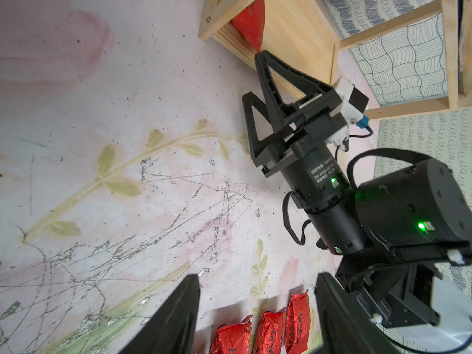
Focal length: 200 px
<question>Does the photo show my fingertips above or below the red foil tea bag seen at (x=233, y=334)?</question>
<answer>In the photo, the fingertips are above the red foil tea bag seen at (x=233, y=334).</answer>
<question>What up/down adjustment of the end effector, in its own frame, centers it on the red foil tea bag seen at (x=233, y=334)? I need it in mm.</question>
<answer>You'd move 202 millimeters down.</answer>
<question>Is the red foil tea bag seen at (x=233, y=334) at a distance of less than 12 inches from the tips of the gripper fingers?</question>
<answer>Yes.</answer>
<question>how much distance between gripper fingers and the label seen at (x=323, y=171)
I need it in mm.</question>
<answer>128 millimeters away.</answer>
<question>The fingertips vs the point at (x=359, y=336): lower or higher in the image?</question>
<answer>In the image, the fingertips appear higher than the point at (x=359, y=336).</answer>
